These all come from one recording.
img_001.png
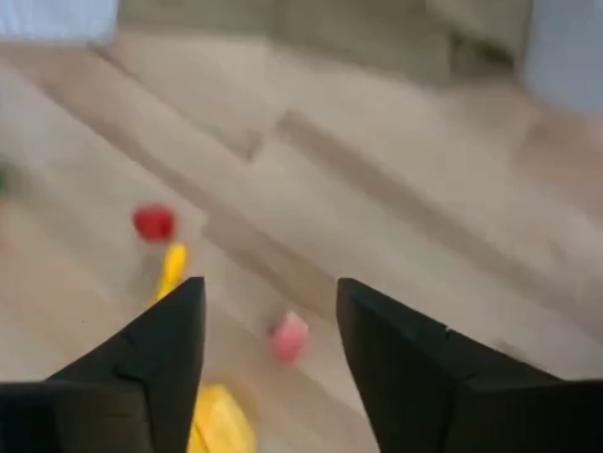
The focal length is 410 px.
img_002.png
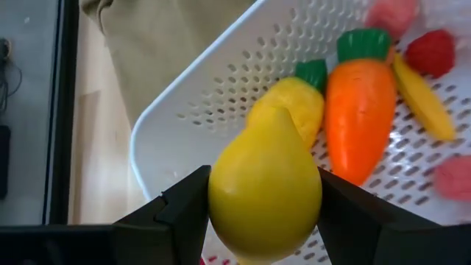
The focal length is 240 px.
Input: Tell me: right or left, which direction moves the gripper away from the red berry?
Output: left
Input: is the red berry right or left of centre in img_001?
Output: left
